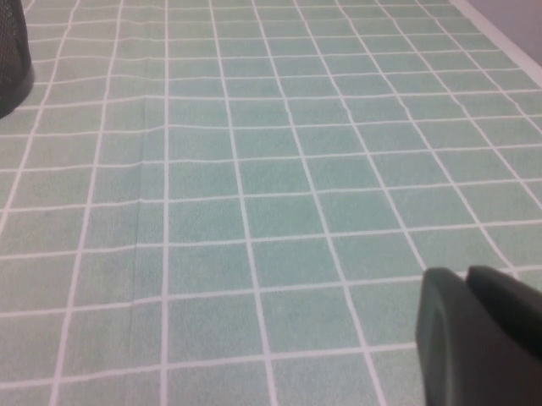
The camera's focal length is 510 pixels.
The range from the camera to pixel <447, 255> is 28.9 cm.
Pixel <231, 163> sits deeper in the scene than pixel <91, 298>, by 8.4 cm.
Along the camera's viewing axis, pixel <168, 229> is 29.3 cm out.
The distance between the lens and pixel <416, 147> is 36.3 cm.
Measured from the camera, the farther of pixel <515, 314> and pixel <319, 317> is pixel <319, 317>.
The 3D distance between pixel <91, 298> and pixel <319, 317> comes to 11.4 cm.
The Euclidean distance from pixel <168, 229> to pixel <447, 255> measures 15.8 cm.
